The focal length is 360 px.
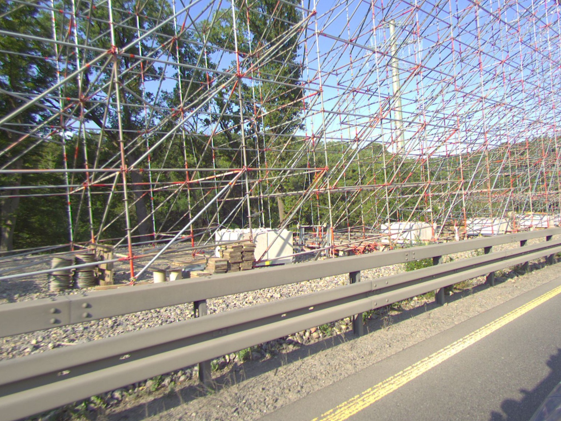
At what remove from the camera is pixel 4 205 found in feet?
70.3

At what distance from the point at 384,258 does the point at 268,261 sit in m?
3.53

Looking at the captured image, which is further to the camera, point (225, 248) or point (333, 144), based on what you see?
point (333, 144)

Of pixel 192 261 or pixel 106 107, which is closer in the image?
pixel 106 107

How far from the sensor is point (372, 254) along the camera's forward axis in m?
11.2

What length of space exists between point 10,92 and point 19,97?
9.6 inches

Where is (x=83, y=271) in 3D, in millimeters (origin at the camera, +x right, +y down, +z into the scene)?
(-3937, 1166, 7267)

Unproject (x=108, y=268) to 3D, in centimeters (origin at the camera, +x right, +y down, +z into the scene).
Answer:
(-425, 139, 899)

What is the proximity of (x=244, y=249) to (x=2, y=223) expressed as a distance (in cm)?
1935

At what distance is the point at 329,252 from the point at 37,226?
79.6ft

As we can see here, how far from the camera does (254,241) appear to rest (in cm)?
919

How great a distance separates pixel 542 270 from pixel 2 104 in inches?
1025

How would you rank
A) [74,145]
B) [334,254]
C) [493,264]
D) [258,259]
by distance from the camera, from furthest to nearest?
1. [74,145]
2. [334,254]
3. [258,259]
4. [493,264]

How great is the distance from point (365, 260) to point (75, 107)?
8680 millimetres

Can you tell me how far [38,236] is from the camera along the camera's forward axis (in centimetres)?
3128

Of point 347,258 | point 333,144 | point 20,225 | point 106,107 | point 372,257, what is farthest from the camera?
point 20,225

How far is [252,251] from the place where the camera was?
7.79 m

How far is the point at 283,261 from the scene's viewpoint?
9.65 metres

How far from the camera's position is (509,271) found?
763 cm

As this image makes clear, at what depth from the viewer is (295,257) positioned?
9.85 meters

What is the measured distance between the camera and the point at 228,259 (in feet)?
24.8

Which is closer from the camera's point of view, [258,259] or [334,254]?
[258,259]

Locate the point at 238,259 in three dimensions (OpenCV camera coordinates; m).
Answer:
(-0.86, 0.97, 7.56)
